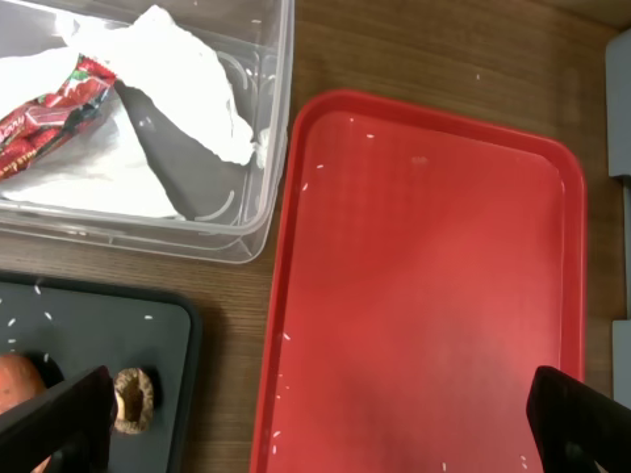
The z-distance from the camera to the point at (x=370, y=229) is 37.5 centimeters.
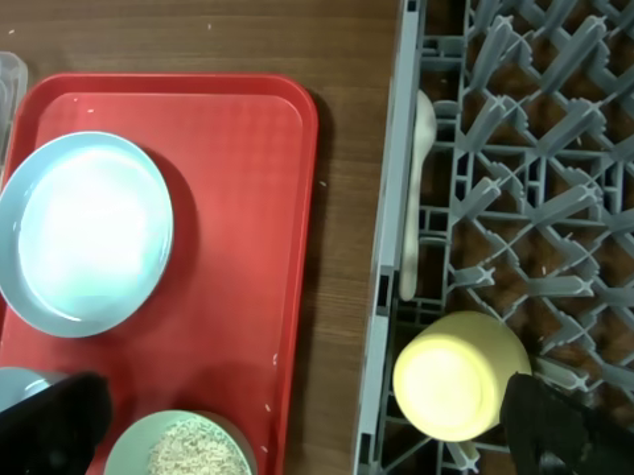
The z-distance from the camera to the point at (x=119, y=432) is 36.0 centimeters.
